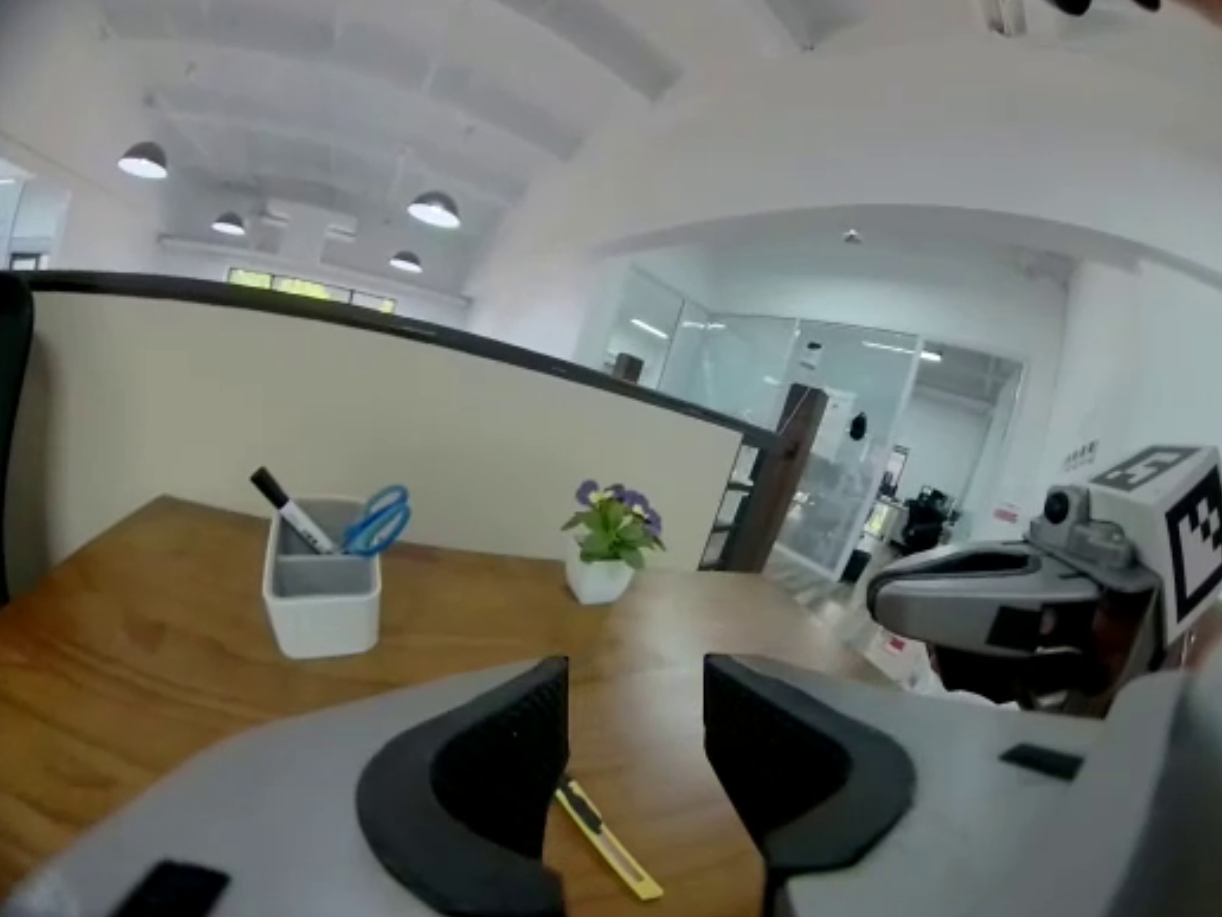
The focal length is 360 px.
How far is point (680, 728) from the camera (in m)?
0.276
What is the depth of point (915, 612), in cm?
13.2
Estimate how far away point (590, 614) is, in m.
0.406
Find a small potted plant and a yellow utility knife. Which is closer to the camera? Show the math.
Small potted plant: pixel (619, 522), depth ≈ 38.2 cm
Yellow utility knife: pixel (571, 792), depth ≈ 19.1 cm
Comparison: 19.1 < 38.2
Closer to the camera: yellow utility knife
